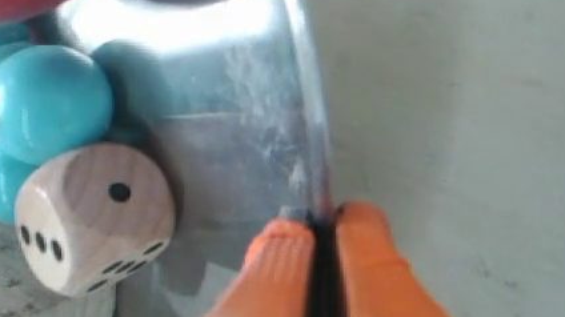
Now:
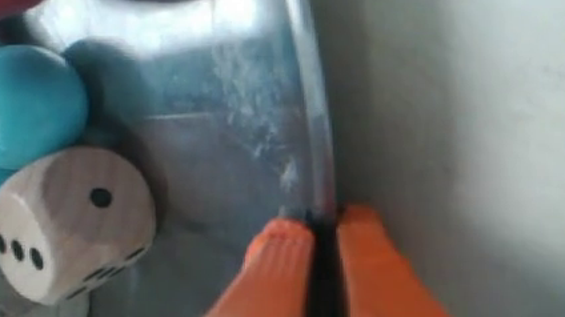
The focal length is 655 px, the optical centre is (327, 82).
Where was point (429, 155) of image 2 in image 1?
[364, 69]
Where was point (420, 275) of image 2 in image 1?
[361, 146]
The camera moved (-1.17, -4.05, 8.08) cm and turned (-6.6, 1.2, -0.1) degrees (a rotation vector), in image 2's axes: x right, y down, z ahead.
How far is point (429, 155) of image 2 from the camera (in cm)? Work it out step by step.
Match in image 1: (364, 69)
Lens distortion: small
With the camera's turn undone = (364, 69) rotated by (6.6, -1.2, 0.1) degrees = (351, -7)
Disparity in y = -7 - 155 = -162 px
Pixels from centre = -7 - 82 = -89 px
Depth = (focal length × move down - pixels from centre × move ahead) / disparity = (655 × (-4.05) - (-89) × 8.08) / (-162) = (-2652.75 - (-719.12)) / (-162) = -1933.63 / (-162) = 11.9 cm
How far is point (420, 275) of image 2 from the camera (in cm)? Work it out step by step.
Match in image 1: (361, 146)
Lens distortion: small
With the camera's turn undone = (361, 146) rotated by (6.6, -1.2, 0.1) degrees = (347, 70)
Disparity in y = 70 - 275 = -205 px
Pixels from centre = 70 - 82 = -12 px
Depth = (focal length × move down - pixels from centre × move ahead) / disparity = (655 × (-4.05) - (-12) × 8.08) / (-205) = (-2652.75 - (-96.96)) / (-205) = -2555.79 / (-205) = 12.5 cm
